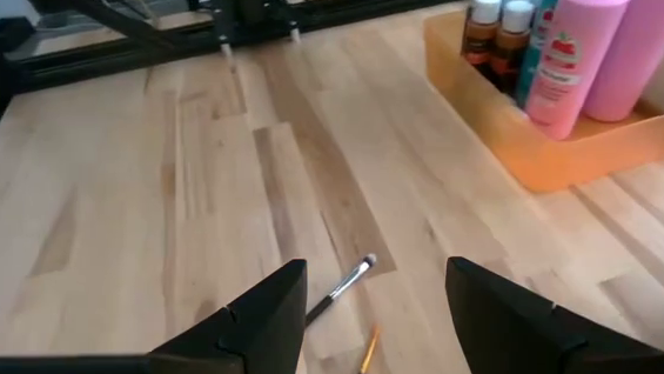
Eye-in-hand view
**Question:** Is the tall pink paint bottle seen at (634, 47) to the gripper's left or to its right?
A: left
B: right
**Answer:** B

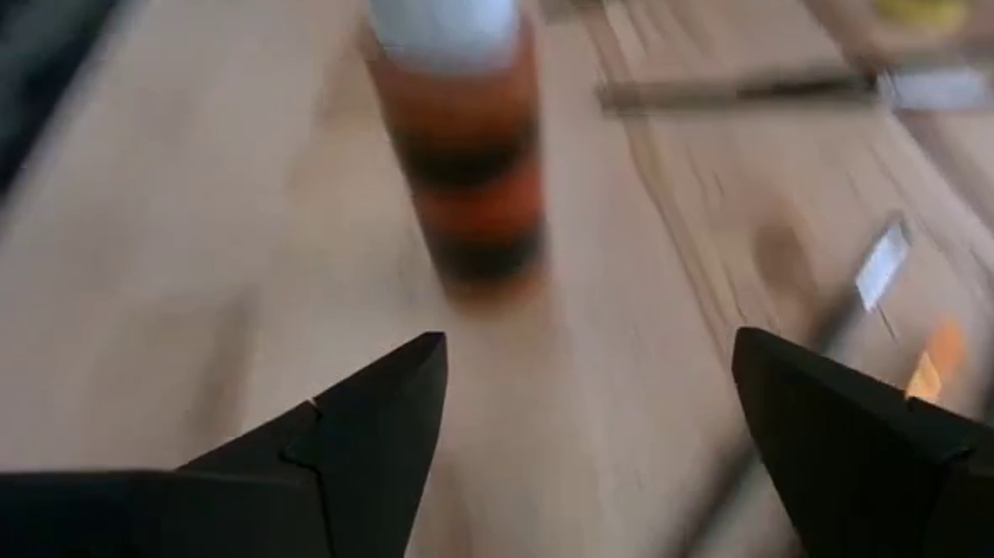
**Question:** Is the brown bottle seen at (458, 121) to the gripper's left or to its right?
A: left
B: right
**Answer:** A

